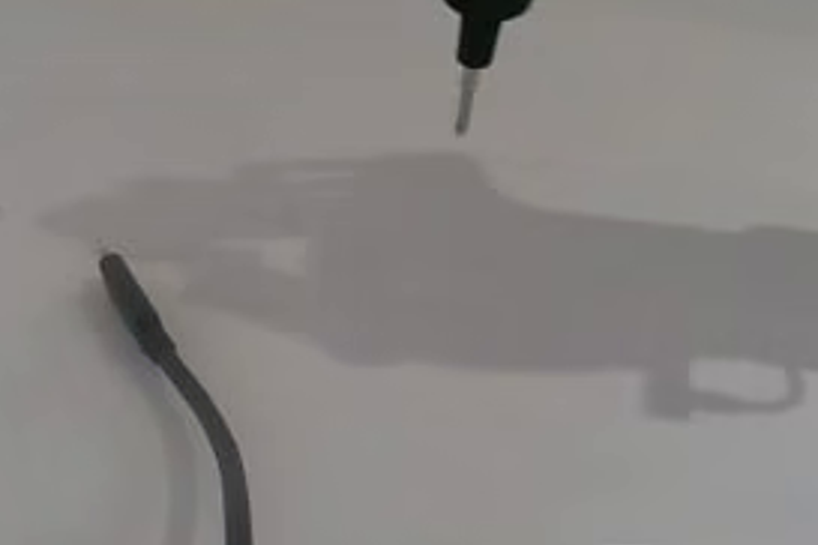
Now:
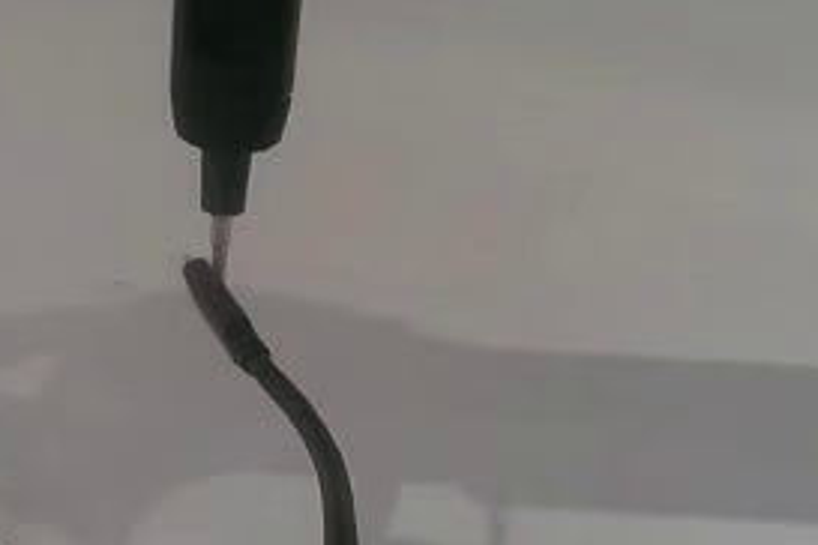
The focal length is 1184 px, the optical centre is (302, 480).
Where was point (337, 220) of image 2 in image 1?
[228, 147]
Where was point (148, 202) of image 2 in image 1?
[24, 125]
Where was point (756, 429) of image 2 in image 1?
[663, 379]
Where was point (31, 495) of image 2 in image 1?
out of view
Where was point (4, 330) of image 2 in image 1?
out of view
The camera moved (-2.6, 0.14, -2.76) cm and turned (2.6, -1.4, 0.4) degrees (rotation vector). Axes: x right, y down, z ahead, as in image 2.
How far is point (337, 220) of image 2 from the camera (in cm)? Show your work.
Match in image 1: (228, 147)
Lens distortion: small
With the camera's turn undone = (228, 147) rotated by (-2.6, 1.4, -0.4) degrees = (256, 205)
Parallax in x = 256 - 337 = -81 px
Pixels from centre = 256 - 302 = -46 px
Depth = (focal length * move right - pixels from centre * move ahead) / parallax = (1184 * (-2.6) - (-46) * (-2.76)) / (-81) = (-3078.4 - 126.96) / (-81) = -3205.36 / (-81) = 39.6 cm
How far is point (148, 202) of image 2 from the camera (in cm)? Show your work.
Match in image 1: (24, 125)
Lens distortion: small
With the camera's turn undone = (24, 125) rotated by (-2.6, 1.4, -0.4) degrees = (55, 186)
Parallax in x = 55 - 148 = -93 px
Pixels from centre = 55 - 302 = -247 px
Depth = (focal length * move right - pixels from centre * move ahead) / parallax = (1184 * (-2.6) - (-247) * (-2.76)) / (-93) = (-3078.4 - 681.72) / (-93) = -3760.12 / (-93) = 40.4 cm
